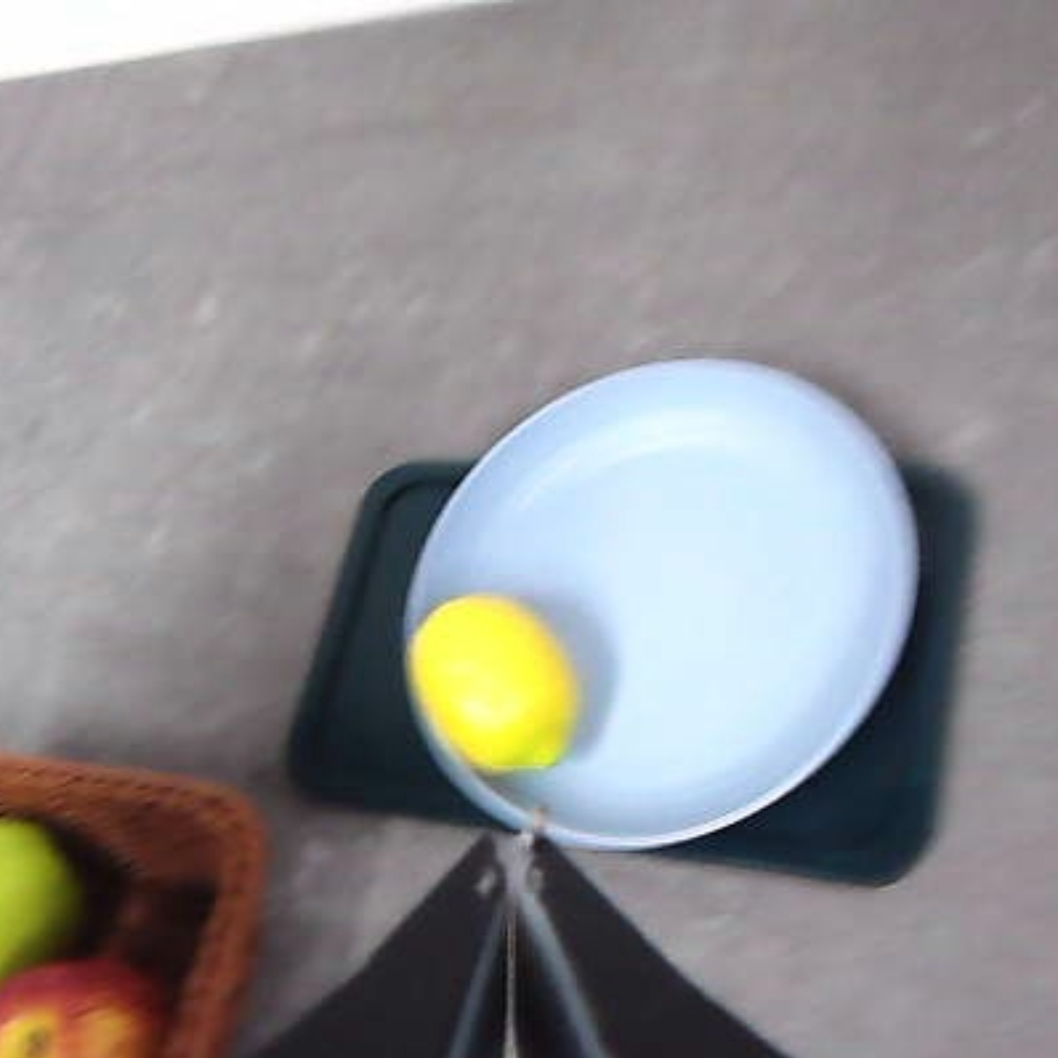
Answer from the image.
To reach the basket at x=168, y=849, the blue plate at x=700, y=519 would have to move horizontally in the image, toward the left.
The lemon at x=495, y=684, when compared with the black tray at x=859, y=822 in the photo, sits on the left.
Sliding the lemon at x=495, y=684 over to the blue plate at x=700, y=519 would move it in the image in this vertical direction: up.
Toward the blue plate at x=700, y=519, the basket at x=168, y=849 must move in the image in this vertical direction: up.
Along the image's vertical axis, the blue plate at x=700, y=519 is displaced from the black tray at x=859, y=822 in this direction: up.
